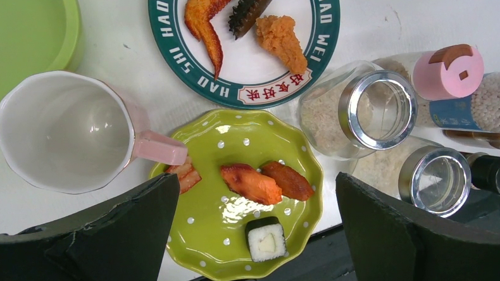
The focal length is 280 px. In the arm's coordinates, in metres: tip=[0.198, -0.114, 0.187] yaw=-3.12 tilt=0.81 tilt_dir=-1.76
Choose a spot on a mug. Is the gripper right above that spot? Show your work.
Mug: pixel (73, 133)
Spot straight below the gripper: (227, 149)
Gap right in the image: about -0.146 m
Gap up in the image: about 0.020 m
Image right, in the arm's axes = (cos(yaw), sin(yaw)) = (cos(-3.12), sin(-3.12)) = (-1.000, -0.022)
Image up, in the arm's axes = (-sin(yaw), cos(yaw)) = (0.022, -1.000)
Move = gap right * image right + gap up * image up = -0.146 * (-1.000, -0.022) + 0.020 * (0.022, -1.000) = (0.146, -0.017) m
Goal = tip + move = (0.198, -0.114) + (0.146, -0.017) = (0.344, -0.131) m
Distance to move = sqrt(0.146^2 + (-0.017)^2) = 0.147 m
Lined up (within 0.02 m)? 0.147 >= 0.02, so no
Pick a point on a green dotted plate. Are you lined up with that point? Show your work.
Green dotted plate: pixel (231, 137)
Spot straight below the gripper: (227, 149)
Gap right in the image: about 0.005 m
Gap up in the image: about 0.014 m
Image right, in the arm's axes = (cos(yaw), sin(yaw)) = (cos(-3.12), sin(-3.12)) = (-1.000, -0.022)
Image up, in the arm's axes = (-sin(yaw), cos(yaw)) = (0.022, -1.000)
Move = gap right * image right + gap up * image up = 0.005 * (-1.000, -0.022) + 0.014 * (0.022, -1.000) = (-0.005, -0.014) m
Goal = tip + move = (0.198, -0.114) + (-0.005, -0.014) = (0.193, -0.128) m
Distance to move = sqrt((-0.005)^2 + (-0.014)^2) = 0.015 m
Lined up (within 0.02 m)? 0.015 < 0.02, so yes
